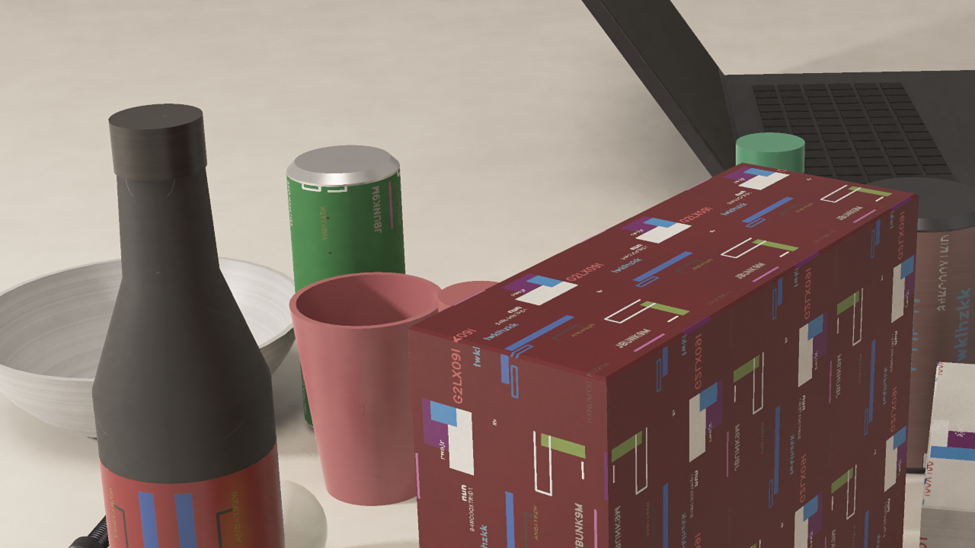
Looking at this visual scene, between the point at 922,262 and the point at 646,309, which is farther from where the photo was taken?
the point at 922,262

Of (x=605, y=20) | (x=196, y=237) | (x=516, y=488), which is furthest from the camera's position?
(x=605, y=20)

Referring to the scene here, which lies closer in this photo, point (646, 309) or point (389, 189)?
point (646, 309)

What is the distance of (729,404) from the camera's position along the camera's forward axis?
0.51 metres

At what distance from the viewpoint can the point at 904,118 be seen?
1356 mm

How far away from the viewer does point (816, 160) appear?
1.27 meters

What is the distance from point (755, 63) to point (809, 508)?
1.04m

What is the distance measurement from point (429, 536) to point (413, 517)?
13.33 inches

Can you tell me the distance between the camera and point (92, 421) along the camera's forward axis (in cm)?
89.3

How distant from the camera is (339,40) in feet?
5.54

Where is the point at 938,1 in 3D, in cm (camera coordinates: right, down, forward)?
(41.1, -24.9, 175.3)

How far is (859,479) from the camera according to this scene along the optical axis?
0.58 metres

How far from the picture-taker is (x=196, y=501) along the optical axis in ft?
2.07

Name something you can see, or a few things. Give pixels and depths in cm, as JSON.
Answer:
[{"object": "cup", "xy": [362, 380], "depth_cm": 82.8}, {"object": "laptop", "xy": [807, 106], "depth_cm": 139.4}]

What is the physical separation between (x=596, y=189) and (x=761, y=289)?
765mm

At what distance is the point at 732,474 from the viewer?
0.52 metres

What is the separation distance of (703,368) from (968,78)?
1023 mm

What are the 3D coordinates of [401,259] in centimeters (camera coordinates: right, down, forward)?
(-4.0, -0.7, 90.7)
